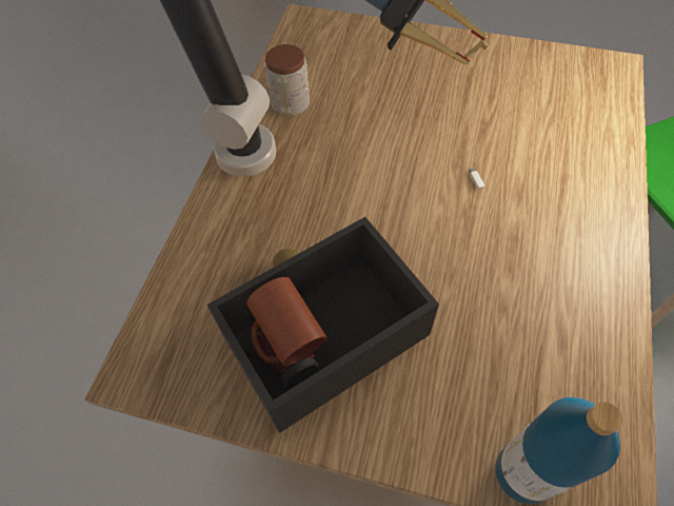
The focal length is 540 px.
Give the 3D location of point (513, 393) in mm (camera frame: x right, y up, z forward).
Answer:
(286, -228, 880)

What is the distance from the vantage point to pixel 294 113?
1.213 m

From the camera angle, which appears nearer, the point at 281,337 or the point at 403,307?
the point at 281,337

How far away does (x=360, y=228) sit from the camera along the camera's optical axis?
36.27 inches

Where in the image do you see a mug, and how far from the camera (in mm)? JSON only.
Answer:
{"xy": [284, 323], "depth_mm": 795}

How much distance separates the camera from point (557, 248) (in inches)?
40.28

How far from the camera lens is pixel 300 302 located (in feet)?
2.704

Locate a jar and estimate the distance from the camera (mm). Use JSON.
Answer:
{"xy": [288, 79], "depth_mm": 1131}

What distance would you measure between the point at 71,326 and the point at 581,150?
153.0 centimetres

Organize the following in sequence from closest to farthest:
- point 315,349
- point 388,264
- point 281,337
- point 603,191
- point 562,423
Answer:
point 562,423 < point 281,337 < point 315,349 < point 388,264 < point 603,191

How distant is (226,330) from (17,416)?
3.637 feet

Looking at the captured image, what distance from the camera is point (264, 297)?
0.812 metres

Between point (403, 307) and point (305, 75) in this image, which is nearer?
point (403, 307)

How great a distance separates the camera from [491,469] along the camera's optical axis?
82.0 centimetres

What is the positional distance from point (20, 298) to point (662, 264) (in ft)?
6.864

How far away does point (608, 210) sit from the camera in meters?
1.066

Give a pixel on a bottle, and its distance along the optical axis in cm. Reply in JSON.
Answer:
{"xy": [560, 450], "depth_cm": 59.7}

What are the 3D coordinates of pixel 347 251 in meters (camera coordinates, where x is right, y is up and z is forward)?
(0.018, 0.003, 0.955)

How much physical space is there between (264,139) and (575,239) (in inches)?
25.64

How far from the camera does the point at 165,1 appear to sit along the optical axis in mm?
845
